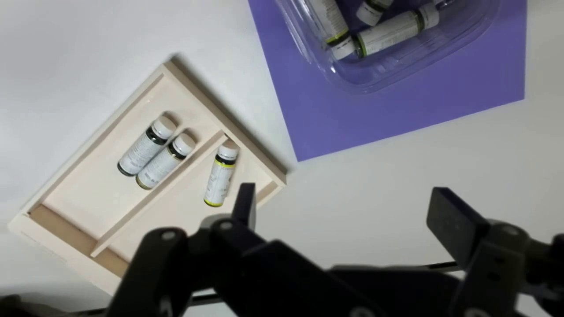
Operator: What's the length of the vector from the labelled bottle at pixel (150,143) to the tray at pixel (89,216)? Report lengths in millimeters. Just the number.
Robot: 144
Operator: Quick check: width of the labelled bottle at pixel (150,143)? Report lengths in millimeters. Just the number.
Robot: 24
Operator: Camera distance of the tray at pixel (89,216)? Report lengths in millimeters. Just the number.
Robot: 404
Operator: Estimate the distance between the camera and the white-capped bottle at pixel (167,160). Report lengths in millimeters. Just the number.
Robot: 356
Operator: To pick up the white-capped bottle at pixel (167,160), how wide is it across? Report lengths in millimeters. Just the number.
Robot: 23
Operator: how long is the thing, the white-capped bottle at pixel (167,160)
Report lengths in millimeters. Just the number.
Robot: 82
